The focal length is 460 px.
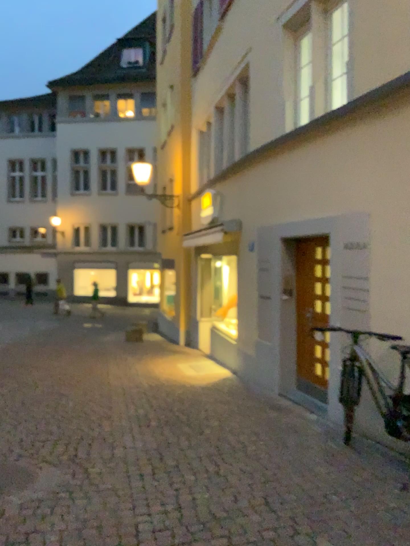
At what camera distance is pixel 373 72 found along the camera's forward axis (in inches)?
168

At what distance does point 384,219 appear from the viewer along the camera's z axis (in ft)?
13.6

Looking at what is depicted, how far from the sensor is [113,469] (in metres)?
3.62

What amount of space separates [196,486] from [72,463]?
1.08m

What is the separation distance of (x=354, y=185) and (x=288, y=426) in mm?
2514

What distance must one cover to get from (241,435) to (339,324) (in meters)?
1.51

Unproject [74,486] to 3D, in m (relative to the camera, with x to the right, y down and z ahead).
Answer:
(-0.92, 1.57, 3.28)

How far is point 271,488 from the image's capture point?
10.7ft

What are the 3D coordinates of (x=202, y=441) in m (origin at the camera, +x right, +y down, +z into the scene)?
(-0.01, 1.62, 4.26)

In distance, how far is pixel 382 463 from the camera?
3.67 m

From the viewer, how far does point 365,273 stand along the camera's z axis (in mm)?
4441

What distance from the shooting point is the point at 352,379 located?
409 cm

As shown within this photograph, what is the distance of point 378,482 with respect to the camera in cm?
333

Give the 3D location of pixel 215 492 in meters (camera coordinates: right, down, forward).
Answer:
(0.08, 1.58, 3.21)

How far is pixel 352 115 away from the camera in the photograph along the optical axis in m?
4.59

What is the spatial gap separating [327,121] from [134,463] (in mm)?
3902
